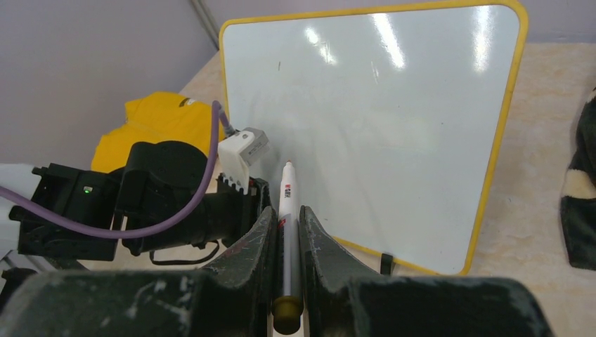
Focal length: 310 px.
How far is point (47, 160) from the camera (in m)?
0.665
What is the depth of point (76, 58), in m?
0.666
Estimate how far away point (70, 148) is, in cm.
69.7
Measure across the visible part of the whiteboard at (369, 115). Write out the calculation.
Actual span ≈ 33.2 cm
Endpoints: (224, 81), (493, 145)
Apparent span = √((493 - 224)² + (145 - 81)²) = 277 px
